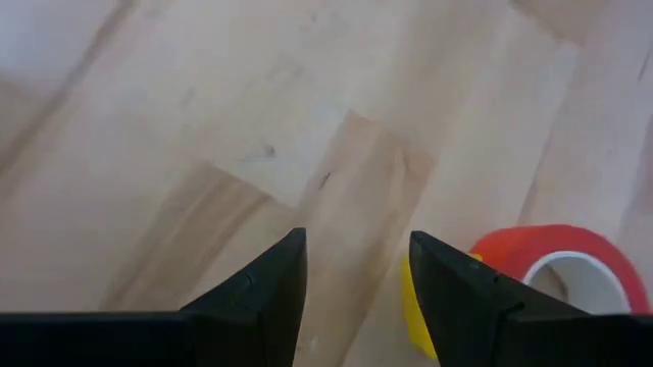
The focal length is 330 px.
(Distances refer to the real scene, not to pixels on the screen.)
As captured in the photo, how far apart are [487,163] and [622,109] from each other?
10.7 cm

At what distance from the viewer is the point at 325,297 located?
14.5 cm

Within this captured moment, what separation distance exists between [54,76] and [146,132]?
4.4 cm

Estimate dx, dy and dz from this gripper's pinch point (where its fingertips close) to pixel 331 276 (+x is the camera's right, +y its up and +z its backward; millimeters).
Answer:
(-9, -21, -38)

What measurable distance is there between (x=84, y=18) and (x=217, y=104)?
69mm

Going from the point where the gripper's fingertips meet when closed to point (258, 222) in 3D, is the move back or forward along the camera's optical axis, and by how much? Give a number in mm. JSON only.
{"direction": "forward", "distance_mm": 35}

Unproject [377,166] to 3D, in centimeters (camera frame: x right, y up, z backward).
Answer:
(2.3, 1.0, -16.1)

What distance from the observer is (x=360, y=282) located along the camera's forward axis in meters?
0.15

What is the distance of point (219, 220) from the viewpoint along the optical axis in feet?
0.47

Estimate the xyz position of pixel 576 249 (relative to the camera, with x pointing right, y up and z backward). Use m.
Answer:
(0.099, -0.025, -0.130)

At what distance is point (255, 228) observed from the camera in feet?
0.47

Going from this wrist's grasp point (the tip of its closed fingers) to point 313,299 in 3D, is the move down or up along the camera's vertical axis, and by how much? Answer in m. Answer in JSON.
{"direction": "down", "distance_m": 0.030}

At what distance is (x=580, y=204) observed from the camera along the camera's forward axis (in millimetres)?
182

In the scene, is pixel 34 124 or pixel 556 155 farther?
pixel 556 155

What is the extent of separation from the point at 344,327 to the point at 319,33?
0.14m

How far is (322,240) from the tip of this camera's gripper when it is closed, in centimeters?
4.2

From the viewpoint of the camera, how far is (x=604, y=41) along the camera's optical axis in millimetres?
209

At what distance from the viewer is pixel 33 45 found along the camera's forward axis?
0.456ft

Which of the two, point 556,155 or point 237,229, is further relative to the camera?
point 556,155

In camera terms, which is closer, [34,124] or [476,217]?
[34,124]

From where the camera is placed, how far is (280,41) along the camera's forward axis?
0.535 feet

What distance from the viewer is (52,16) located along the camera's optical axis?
0.468ft

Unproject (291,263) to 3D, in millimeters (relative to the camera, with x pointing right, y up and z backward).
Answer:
(-9, -19, -81)

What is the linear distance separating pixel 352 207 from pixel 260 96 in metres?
0.07

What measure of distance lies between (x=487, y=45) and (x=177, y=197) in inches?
7.28
